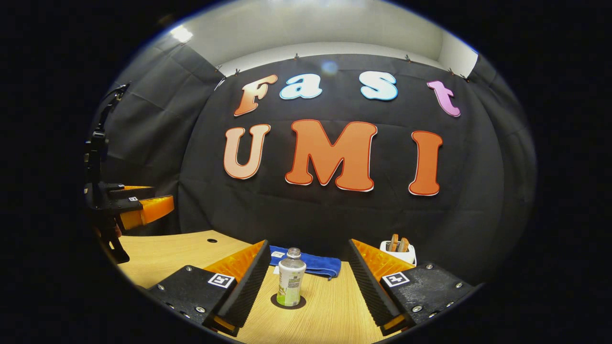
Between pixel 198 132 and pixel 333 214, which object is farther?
pixel 198 132

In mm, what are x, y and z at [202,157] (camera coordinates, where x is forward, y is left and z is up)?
(790, 659, 128)

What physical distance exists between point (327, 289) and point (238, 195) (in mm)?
610

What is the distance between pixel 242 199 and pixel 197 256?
0.389m

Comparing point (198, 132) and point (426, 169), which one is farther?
point (198, 132)

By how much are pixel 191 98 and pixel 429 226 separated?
5.556 feet

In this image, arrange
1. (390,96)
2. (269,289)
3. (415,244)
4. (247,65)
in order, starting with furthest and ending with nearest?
(247,65) → (390,96) → (415,244) → (269,289)

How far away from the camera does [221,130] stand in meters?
0.803

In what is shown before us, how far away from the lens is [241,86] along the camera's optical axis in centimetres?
87.7

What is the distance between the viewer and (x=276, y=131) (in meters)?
0.701

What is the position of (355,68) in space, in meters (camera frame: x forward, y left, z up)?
(0.682, -0.298, 0.751)

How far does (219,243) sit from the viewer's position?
599 mm

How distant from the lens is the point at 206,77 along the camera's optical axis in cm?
86.7

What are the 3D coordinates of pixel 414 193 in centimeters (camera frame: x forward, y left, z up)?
(48.7, -41.4, -7.8)

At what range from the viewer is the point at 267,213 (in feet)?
2.140

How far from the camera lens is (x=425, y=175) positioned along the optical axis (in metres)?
0.475

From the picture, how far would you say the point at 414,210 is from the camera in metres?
0.483

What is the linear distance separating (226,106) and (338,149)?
0.833m

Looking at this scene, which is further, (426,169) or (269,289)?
(426,169)

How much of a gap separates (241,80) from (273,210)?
1117mm

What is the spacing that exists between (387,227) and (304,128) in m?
0.595

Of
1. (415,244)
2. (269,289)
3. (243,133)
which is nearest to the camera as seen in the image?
(269,289)

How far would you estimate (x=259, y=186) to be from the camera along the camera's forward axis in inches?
26.58
